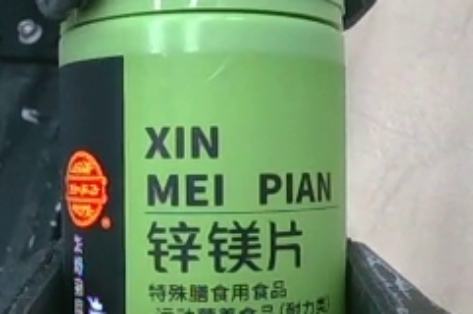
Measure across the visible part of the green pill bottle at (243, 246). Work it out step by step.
Physical size ≈ 4.4 cm
Opposite edges: (66, 247), (345, 246)
Apparent size = √((345 − 66)² + (247 − 246)²) = 279 px
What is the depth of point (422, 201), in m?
0.334
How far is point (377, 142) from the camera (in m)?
0.352
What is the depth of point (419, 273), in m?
0.319
